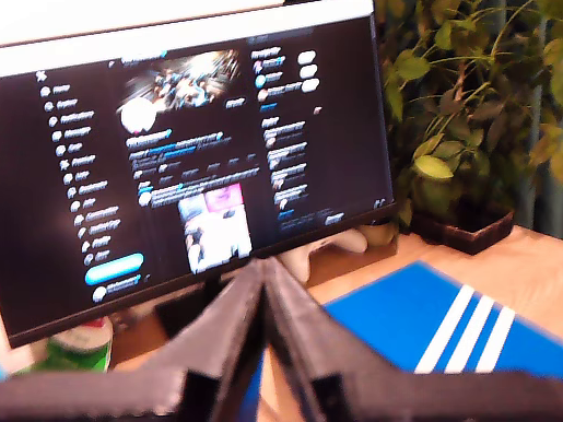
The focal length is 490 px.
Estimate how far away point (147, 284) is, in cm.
61.7
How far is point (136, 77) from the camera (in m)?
0.57
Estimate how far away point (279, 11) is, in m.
0.63
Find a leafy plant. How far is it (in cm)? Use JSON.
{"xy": [473, 61], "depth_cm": 79.7}
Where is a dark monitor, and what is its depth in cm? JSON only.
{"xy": [131, 162], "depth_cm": 58.5}
